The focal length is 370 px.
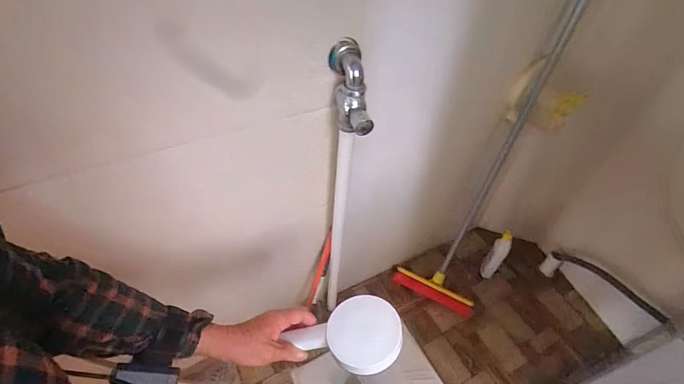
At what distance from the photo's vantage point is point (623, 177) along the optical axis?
1.271 meters

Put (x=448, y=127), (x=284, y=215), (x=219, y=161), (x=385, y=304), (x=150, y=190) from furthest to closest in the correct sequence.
(x=448, y=127) → (x=284, y=215) → (x=219, y=161) → (x=150, y=190) → (x=385, y=304)

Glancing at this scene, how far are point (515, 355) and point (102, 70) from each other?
54.68 inches

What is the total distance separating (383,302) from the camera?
0.533 meters

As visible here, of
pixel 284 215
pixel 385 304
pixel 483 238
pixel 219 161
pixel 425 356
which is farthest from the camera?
pixel 483 238

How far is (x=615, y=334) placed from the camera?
1.212 m

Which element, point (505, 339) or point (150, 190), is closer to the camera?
point (150, 190)

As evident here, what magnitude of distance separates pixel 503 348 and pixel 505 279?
11.57 inches

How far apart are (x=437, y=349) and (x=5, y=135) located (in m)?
1.229

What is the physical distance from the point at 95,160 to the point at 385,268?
3.388 feet

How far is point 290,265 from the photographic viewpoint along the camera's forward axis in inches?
40.34

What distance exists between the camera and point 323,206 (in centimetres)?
95.9

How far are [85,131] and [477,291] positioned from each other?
1355 mm

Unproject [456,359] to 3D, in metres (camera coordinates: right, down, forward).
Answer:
(0.378, 0.551, 1.216)

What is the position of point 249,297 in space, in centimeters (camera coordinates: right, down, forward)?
(-25.7, 29.5, 102.7)

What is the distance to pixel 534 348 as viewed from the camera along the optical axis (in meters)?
1.279

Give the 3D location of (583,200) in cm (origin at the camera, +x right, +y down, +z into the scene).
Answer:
(91.1, 3.4, 139.2)

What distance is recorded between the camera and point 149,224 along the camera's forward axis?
0.701 metres

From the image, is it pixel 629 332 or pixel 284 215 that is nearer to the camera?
pixel 284 215

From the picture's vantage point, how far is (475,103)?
1.014 metres

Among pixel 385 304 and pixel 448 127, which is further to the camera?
pixel 448 127

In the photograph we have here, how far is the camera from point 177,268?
33.69 inches

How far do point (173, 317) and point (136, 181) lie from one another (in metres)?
0.278
